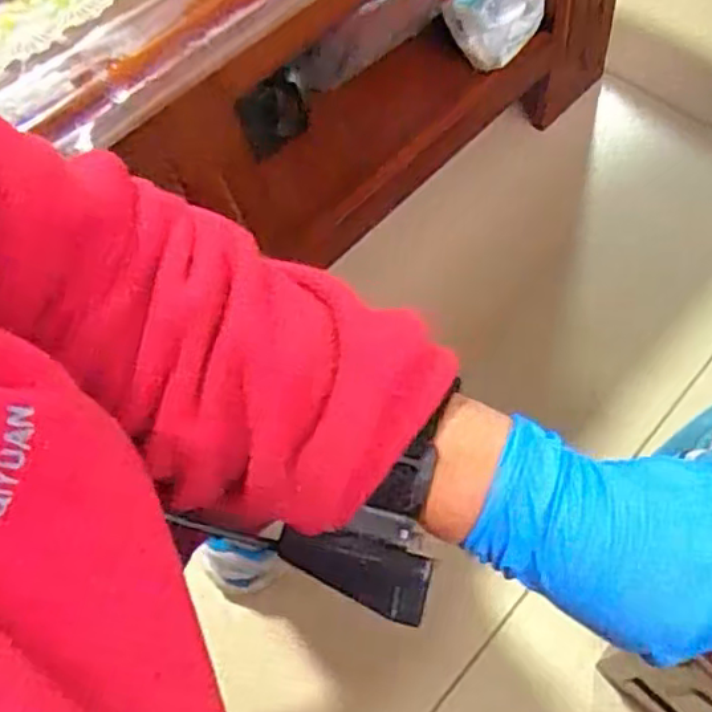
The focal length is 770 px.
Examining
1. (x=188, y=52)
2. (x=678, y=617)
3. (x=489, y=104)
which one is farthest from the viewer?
(x=489, y=104)

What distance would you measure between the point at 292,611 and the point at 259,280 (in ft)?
1.753

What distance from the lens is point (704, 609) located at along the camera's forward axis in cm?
31.8

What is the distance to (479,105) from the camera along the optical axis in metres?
0.839

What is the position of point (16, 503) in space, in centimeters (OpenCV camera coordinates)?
(-8.8, 3.8, 22.0)

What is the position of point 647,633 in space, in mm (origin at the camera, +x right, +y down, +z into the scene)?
(122, 114, 323)

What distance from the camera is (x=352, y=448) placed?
326 mm

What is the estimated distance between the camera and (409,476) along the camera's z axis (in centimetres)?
32.9

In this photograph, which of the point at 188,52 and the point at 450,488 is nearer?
the point at 450,488

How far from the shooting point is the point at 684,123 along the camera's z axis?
0.985 metres

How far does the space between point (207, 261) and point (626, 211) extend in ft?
2.591

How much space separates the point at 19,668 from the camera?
7.53 inches

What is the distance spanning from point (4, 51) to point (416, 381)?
361 millimetres

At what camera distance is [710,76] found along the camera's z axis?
978 mm

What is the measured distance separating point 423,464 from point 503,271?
75.2cm

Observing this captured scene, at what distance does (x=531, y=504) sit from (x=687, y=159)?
808mm

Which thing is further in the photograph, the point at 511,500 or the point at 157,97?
the point at 157,97

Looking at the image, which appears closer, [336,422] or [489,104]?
[336,422]

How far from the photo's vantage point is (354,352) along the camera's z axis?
1.108 feet

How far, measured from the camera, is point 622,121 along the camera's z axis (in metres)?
1.016

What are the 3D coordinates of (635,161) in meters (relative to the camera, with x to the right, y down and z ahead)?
(0.379, -0.264, 0.993)

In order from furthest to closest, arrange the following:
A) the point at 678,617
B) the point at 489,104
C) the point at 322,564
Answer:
the point at 489,104 > the point at 322,564 > the point at 678,617
